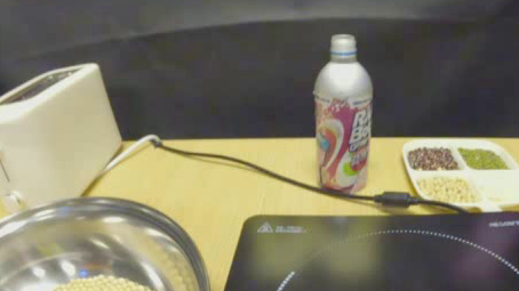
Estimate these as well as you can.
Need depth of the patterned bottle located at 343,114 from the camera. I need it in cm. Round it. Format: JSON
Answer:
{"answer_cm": 38}
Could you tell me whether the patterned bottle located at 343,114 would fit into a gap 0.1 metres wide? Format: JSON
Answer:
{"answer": true}
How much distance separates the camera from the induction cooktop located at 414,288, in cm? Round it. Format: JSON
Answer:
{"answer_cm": 24}
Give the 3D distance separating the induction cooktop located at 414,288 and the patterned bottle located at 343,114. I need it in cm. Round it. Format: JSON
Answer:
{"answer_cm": 22}
